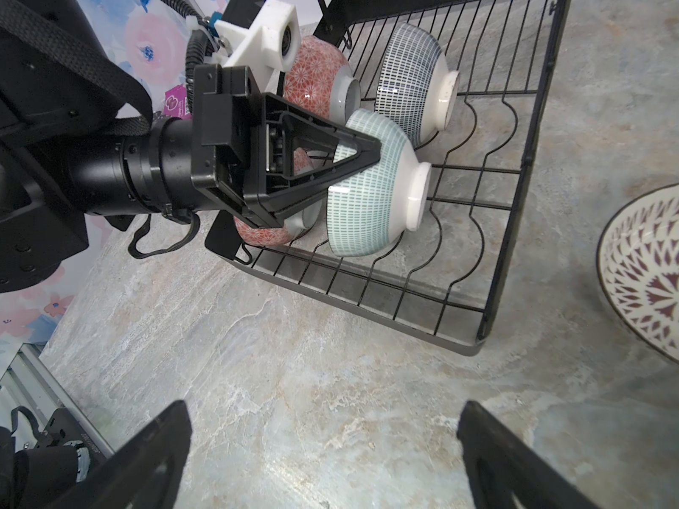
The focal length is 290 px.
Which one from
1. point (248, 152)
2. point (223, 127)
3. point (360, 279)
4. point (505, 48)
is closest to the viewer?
point (223, 127)

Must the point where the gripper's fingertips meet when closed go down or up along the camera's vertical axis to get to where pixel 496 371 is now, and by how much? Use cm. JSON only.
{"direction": "down", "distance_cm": 3.9}

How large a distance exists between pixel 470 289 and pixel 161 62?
757 millimetres

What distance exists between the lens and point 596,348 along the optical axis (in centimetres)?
22.5

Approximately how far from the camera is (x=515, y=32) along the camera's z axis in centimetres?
36.0

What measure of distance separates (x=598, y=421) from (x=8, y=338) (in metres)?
0.822

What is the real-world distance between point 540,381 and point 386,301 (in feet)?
0.446

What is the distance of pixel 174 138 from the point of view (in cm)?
17.3

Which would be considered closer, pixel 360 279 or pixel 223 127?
pixel 223 127

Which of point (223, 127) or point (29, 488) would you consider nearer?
point (223, 127)

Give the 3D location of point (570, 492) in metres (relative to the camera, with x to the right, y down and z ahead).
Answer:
(0.051, 0.049, 0.065)

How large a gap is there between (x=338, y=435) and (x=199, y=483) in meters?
0.163

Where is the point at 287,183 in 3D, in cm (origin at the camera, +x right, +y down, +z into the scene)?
(-3.4, -4.2, 18.0)

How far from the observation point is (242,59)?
0.190 meters

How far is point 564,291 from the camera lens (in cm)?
24.5

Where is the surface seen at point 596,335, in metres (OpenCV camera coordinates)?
(0.196, 0.058, 0.228)

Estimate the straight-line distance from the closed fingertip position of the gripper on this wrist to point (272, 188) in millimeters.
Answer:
129

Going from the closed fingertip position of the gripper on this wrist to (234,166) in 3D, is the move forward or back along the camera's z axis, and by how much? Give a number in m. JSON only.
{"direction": "forward", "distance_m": 0.070}

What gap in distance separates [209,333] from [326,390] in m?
0.174

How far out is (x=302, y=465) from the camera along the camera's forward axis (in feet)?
0.868

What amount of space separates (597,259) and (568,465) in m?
0.135

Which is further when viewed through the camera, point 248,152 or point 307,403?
point 307,403

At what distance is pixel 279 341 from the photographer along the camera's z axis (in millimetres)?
321

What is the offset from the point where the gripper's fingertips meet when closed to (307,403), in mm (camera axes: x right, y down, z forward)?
(-29, 88, 189)

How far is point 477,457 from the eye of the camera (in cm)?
9.1

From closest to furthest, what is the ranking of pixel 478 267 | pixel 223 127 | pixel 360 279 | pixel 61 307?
pixel 223 127
pixel 478 267
pixel 360 279
pixel 61 307

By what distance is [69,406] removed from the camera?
15.64 inches
